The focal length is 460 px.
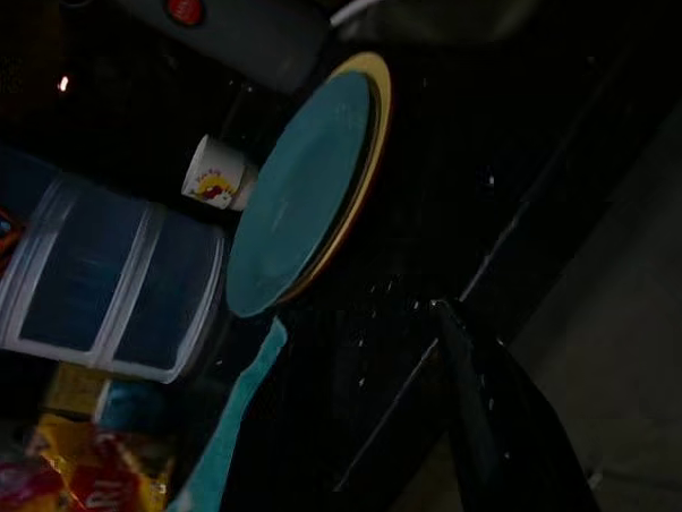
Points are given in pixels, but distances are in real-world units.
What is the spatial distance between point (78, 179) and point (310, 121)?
30.6 centimetres

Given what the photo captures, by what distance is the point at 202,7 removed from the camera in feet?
1.585

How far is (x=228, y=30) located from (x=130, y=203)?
23.3cm

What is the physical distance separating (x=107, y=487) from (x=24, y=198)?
30.8cm

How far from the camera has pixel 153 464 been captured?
0.471 meters

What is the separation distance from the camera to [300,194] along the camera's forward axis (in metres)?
0.396

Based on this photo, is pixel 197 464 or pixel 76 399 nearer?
pixel 197 464

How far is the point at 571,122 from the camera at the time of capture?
180 millimetres

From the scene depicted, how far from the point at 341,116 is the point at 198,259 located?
30.1cm

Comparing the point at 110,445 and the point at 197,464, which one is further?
the point at 110,445

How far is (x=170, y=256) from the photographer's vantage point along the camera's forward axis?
1.841 feet

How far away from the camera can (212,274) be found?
0.564 meters

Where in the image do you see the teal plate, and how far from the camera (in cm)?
[298, 193], 40.4 cm

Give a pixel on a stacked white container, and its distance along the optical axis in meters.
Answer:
(101,283), 0.517 meters

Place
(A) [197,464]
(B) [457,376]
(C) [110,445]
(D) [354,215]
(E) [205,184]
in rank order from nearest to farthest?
(B) [457,376], (D) [354,215], (A) [197,464], (C) [110,445], (E) [205,184]

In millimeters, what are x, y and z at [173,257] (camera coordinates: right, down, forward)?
(-205, 1, 563)

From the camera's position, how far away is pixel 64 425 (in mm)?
483

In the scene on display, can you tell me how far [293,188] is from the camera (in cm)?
41.7

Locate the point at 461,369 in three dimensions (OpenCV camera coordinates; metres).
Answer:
(0.021, 0.020, 0.083)
